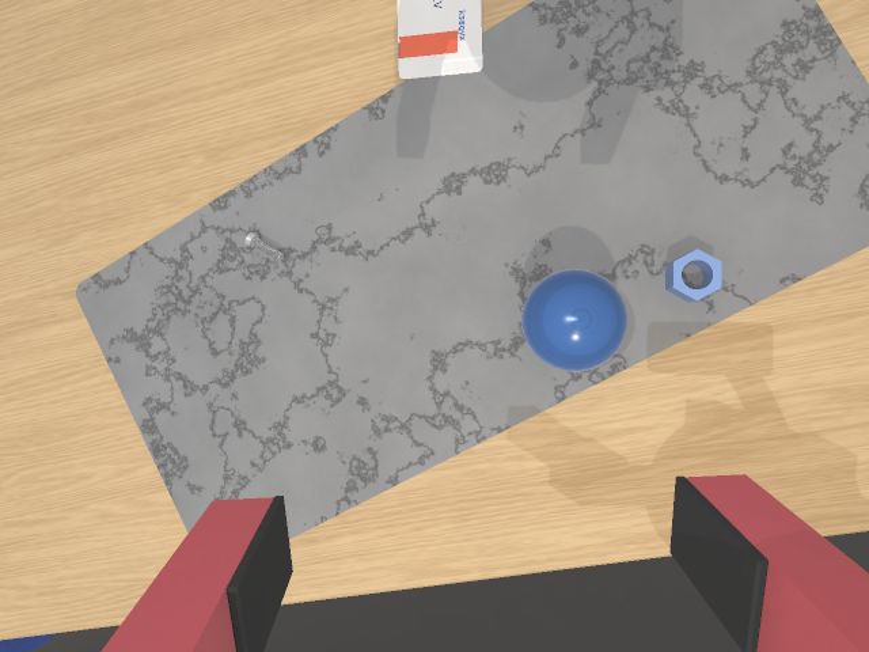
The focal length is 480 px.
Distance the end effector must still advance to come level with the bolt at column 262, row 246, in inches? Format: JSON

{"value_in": 9.0}

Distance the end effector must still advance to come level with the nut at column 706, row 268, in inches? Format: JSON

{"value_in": 7.1}

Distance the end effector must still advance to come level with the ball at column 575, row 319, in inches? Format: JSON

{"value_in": 5.4}

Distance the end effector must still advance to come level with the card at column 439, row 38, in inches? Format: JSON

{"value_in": 9.7}

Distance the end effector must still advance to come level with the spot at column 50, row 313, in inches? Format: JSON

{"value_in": 10.0}

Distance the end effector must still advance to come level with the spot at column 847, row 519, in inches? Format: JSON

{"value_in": 5.6}

